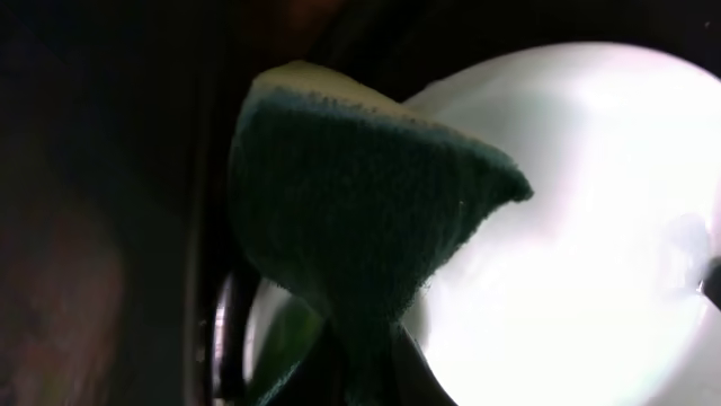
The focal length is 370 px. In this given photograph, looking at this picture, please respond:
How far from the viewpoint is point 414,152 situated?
76mm

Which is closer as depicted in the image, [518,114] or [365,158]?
[365,158]

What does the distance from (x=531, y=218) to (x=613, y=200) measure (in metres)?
0.033

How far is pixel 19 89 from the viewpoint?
9.4 cm

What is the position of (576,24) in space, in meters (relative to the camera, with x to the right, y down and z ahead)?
(0.064, -0.054, 0.109)

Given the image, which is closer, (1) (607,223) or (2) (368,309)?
(2) (368,309)

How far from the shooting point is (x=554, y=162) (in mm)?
123

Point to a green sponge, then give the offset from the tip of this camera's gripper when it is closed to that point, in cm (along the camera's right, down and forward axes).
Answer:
(361, 193), offset (0.1, -3.6, -1.9)

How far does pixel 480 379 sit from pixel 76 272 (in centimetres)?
14.5

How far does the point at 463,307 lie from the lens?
0.133 m

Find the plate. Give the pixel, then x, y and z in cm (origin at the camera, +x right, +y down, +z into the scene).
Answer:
[586, 226], at (8.1, 0.8, 13.2)

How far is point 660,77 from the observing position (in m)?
0.119

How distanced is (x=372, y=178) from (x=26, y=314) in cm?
11.7

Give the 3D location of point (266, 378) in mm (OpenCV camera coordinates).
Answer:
(-29, 53, 111)

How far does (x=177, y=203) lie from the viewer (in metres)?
0.107

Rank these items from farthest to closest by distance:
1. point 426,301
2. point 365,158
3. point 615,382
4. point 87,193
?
point 615,382 > point 426,301 > point 87,193 > point 365,158

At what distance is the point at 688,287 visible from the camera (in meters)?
0.143

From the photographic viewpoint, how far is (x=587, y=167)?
0.412ft

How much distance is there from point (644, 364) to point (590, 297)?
0.046m
